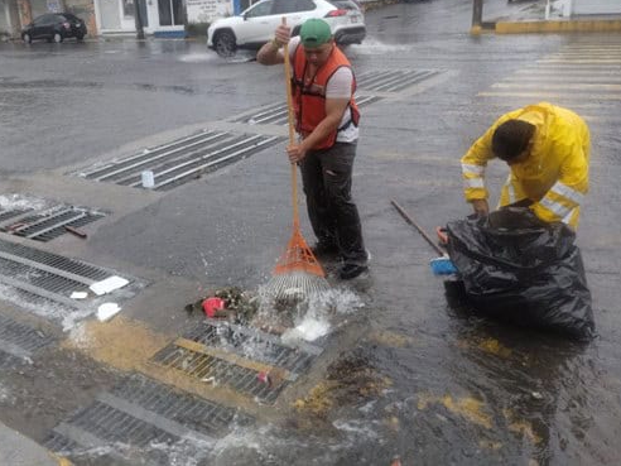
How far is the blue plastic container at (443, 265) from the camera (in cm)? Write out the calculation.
Edge pixels: (429, 265), (454, 266)
Physical span ≈ 15.9 cm
Apparent span = √((454 - 429)² + (266 - 265)²) = 25 px
Focal length ≈ 640 px
Distance from the camera = focal length × physical span / apparent span = 640 × 15.9 / 25 = 407.0 cm
